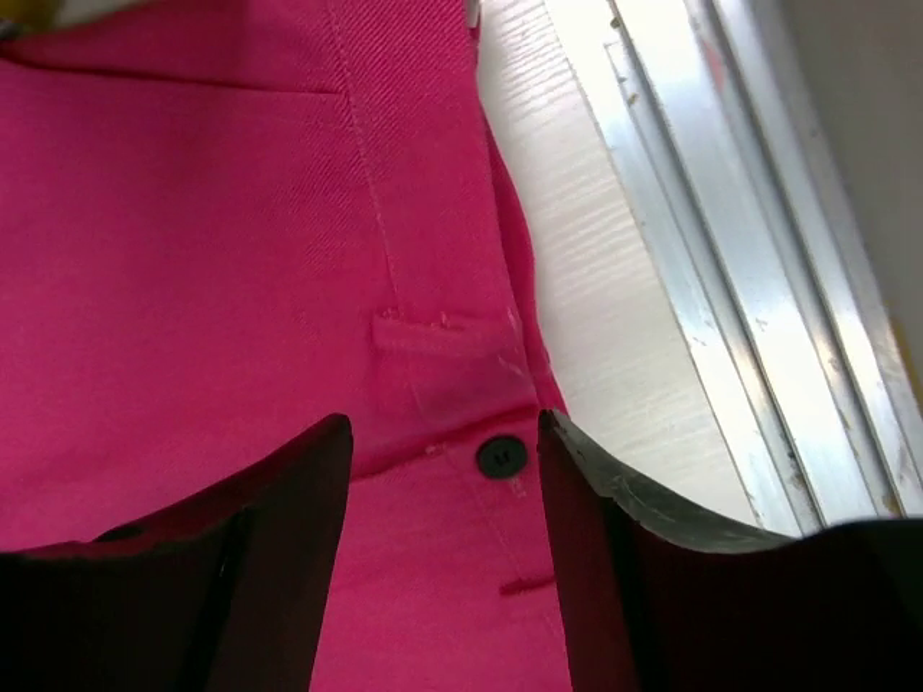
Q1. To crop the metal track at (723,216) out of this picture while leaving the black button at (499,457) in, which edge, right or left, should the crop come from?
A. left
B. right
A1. B. right

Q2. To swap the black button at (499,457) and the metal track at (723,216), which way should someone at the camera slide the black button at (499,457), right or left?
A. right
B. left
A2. A. right

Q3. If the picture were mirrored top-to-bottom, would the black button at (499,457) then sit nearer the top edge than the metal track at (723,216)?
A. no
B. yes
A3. B. yes

